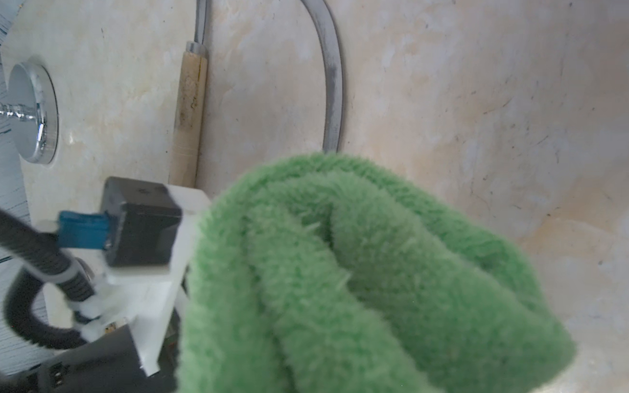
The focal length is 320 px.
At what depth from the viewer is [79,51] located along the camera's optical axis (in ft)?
1.631

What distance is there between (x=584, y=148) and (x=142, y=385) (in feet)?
0.824

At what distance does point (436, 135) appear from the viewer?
0.194 meters

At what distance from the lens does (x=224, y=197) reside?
0.229ft

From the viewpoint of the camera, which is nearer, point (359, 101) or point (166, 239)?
point (166, 239)

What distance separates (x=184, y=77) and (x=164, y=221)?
214mm

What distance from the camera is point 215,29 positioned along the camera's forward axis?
0.320m

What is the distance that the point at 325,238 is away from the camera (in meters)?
0.067

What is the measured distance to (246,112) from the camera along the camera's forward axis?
0.979 feet

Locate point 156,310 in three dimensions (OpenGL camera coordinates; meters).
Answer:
(-0.075, -0.052, -0.160)

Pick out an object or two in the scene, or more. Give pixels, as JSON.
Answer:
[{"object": "soft rag", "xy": [343, 300]}]

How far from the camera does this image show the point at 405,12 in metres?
0.206

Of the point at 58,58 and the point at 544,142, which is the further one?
the point at 58,58

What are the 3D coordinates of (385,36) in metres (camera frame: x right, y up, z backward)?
(0.047, 0.094, -0.214)

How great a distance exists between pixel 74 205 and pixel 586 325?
2.121 feet

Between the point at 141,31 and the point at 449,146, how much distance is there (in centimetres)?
36.4

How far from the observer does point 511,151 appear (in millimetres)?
168

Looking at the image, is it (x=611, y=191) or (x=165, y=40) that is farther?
(x=165, y=40)
